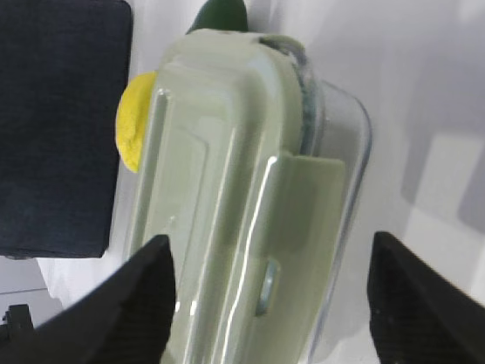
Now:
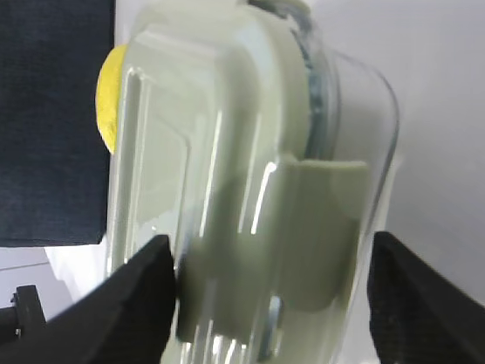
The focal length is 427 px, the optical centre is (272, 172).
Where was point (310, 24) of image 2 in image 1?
[304, 60]
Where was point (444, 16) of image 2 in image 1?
[406, 60]
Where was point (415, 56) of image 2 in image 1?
[385, 89]
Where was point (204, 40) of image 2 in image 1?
[224, 69]
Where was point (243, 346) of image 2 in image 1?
[245, 304]
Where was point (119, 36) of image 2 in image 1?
[134, 68]
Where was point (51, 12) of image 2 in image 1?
[76, 44]
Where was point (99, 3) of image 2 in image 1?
[119, 39]
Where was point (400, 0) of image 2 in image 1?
[375, 47]
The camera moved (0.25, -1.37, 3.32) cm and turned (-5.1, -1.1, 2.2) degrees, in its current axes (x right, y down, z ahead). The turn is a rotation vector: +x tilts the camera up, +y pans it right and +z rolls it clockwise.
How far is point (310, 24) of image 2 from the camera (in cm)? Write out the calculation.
In image 1: (304, 60)
Lens distortion: small
Without the rotation = (304, 60) rotated by (5.1, 1.1, -2.2) degrees = (308, 17)
Parallax in y = 17 − 24 = -7 px, too small to triangulate
Depth ≈ 10.3 cm
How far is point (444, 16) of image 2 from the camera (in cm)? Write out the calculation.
In image 1: (406, 60)
Lens distortion: small
Without the rotation = (406, 60) rotated by (5.1, 1.1, -2.2) degrees = (414, 12)
Parallax in x = 414 − 444 = -30 px
Pixels from centre = 414 − 272 = 142 px
Depth = (focal length × move right − pixels from centre × move ahead) ÷ parallax = (427 × 0.25 − 142 × 3.32) ÷ (-30) = (106.75 − 471.44) ÷ (-30) = -364.69 ÷ (-30) = 12.2 cm
